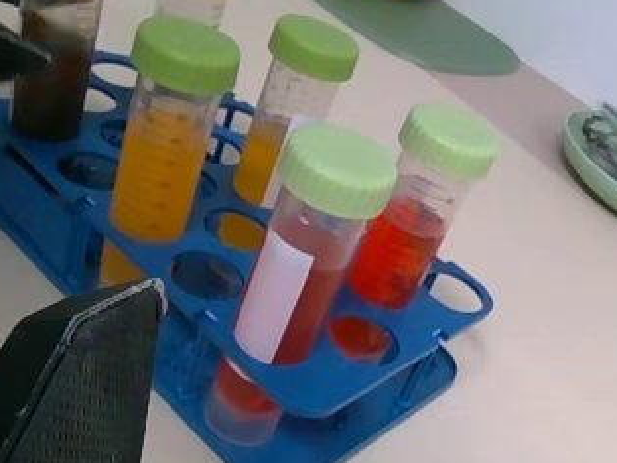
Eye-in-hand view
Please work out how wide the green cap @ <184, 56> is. roughly 0.033 meters
